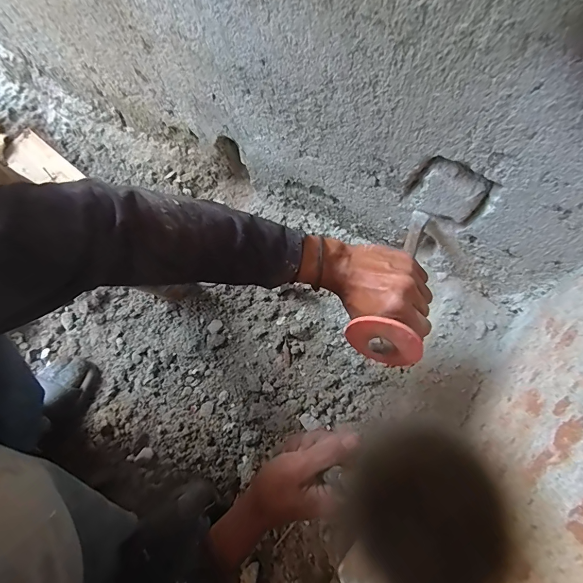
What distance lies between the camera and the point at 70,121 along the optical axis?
2.504ft

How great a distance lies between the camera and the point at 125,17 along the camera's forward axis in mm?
467

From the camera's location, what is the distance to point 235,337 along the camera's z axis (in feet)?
1.997

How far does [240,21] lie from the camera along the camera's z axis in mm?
381

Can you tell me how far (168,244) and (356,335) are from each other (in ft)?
0.657

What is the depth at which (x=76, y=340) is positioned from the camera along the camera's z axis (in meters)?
0.621

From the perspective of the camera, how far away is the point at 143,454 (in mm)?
533

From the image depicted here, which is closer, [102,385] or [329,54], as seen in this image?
[329,54]

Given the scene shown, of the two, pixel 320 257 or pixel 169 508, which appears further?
pixel 169 508

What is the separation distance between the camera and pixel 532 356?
0.388 m

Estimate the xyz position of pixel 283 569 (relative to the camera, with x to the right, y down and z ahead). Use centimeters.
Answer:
(-1.1, 37.1, 46.7)

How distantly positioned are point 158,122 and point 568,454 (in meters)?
0.723

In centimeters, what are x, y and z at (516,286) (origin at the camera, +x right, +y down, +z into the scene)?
(30.5, -0.7, 47.3)

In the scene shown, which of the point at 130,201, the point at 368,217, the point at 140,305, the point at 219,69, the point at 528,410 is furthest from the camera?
the point at 140,305

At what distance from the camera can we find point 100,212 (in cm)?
24.3

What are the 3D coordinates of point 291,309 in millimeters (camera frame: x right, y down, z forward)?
(0, 32, 613)

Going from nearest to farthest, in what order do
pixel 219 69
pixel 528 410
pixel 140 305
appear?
pixel 528 410
pixel 219 69
pixel 140 305

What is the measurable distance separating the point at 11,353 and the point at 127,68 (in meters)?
0.457

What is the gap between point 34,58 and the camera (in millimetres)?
690

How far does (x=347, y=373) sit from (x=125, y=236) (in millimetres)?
417

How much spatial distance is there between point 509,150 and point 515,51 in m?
0.089

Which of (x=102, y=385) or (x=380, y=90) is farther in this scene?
(x=102, y=385)

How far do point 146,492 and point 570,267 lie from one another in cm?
62.7
